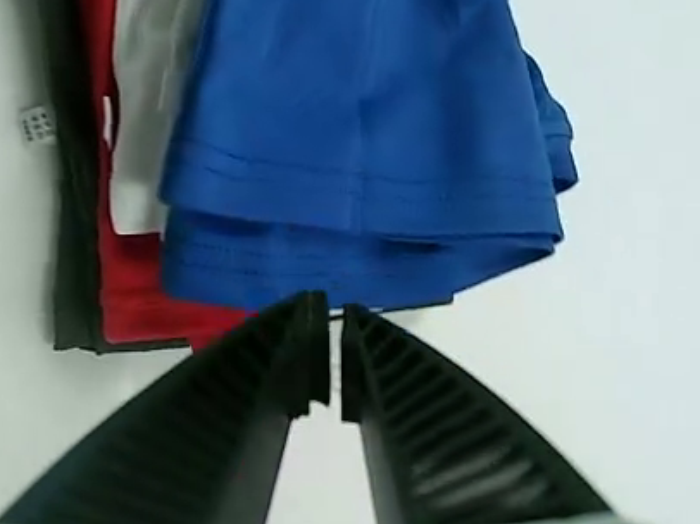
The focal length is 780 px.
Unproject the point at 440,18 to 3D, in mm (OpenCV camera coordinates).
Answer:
(32, -86, 267)

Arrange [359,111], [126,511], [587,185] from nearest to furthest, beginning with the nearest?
[126,511] < [359,111] < [587,185]

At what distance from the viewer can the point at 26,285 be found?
0.273 metres

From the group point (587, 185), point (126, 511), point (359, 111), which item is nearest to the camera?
point (126, 511)

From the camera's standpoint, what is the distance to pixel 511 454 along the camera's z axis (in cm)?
9.7

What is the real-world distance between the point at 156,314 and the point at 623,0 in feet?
0.881

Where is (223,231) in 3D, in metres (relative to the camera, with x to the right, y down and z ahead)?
(-0.037, -0.009, 0.230)

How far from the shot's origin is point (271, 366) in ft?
0.387

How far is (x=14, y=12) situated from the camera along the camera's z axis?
0.273 meters

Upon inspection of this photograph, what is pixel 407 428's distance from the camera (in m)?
0.104

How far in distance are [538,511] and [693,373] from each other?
1.065 ft

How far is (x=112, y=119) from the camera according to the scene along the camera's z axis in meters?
0.245

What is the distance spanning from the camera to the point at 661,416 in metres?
0.368

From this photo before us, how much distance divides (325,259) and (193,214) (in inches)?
1.75

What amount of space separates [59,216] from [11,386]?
6.0cm

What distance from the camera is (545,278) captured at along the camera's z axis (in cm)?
34.9

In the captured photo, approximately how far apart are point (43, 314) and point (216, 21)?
12.5cm

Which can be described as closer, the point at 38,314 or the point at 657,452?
the point at 38,314

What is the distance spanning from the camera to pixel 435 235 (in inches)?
9.88

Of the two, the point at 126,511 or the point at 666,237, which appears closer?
the point at 126,511

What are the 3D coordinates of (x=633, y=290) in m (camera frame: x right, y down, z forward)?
(0.134, 0.013, 0.365)

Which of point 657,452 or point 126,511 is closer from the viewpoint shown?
point 126,511
